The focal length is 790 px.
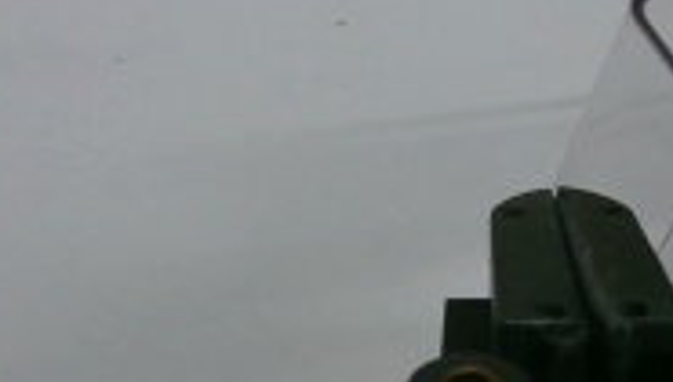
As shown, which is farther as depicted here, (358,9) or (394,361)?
(358,9)

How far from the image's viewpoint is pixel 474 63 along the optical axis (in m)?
0.250

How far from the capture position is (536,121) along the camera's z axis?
0.773 feet

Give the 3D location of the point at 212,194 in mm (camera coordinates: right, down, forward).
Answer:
(-30, 1, 210)

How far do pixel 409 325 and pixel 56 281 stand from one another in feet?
0.261

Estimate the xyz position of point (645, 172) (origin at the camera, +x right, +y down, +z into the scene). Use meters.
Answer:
(0.051, -0.003, 0.124)

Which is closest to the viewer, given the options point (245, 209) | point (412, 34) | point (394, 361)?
point (394, 361)

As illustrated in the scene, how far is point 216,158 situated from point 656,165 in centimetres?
12.8

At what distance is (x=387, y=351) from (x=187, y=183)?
0.068 m

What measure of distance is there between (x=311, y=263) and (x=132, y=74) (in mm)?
79

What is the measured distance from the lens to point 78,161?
0.214 m

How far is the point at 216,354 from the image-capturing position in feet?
0.596

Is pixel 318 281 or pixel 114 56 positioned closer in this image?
pixel 318 281

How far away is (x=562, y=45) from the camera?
260 mm

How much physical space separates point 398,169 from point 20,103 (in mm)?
99

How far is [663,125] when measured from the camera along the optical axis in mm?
111

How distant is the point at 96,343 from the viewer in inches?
7.17

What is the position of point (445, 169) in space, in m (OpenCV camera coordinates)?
(0.031, -0.006, 0.221)

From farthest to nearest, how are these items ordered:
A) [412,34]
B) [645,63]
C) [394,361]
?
[412,34] → [394,361] → [645,63]

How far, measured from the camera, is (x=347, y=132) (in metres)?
0.227

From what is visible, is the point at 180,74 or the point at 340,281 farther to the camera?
the point at 180,74

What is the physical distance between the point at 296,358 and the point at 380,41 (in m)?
0.112

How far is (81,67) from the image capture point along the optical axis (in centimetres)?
23.5
